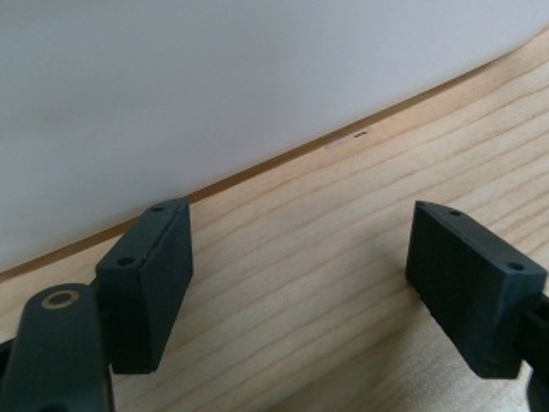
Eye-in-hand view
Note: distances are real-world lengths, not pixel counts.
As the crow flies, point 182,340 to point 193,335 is 0.3 cm.
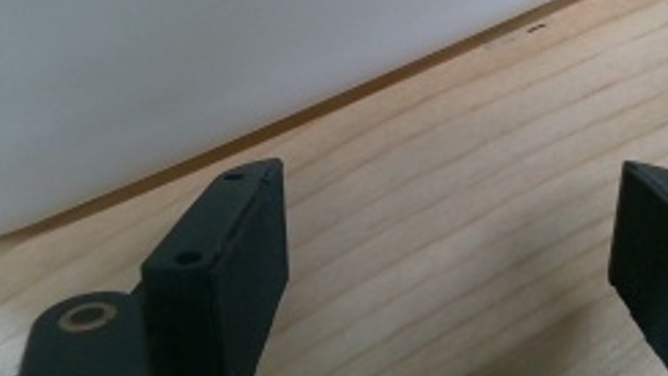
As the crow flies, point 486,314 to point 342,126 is 5.0 cm.
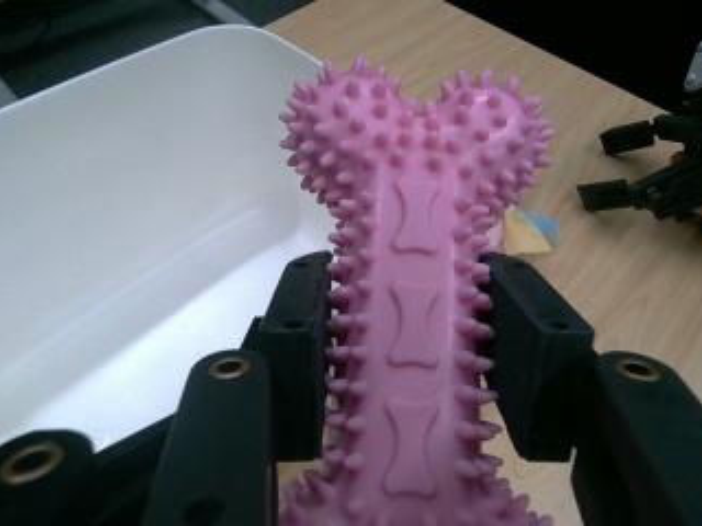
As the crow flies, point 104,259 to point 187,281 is 5.4 cm.
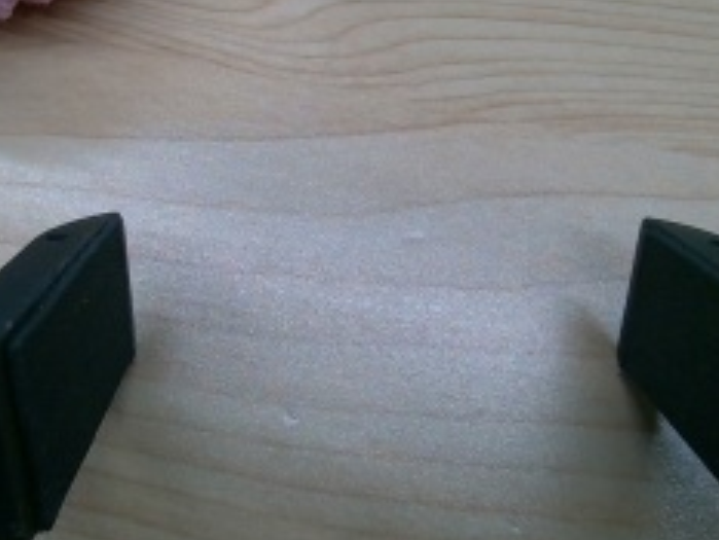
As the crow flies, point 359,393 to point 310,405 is 0.7 cm.
